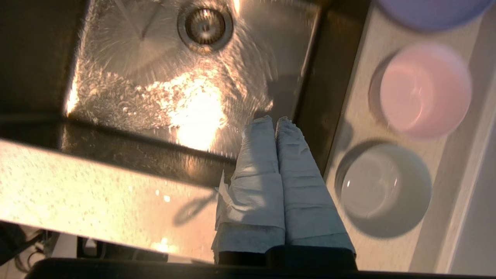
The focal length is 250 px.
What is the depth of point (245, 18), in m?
0.548
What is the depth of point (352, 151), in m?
0.346
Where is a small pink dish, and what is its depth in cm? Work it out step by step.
Pixel: (424, 89)
Edges: (415, 137), (437, 43)
Size in pixels = sqrt((437 - 415)^2 + (137 - 43)^2) = 97 px
Physical size ≈ 12.0 cm
Distance = focal length * physical size / size in pixels = 250 * 12.0 / 97 = 30.9 cm
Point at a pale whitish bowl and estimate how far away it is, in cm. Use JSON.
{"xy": [383, 190], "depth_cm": 36.4}
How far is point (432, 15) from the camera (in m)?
0.330
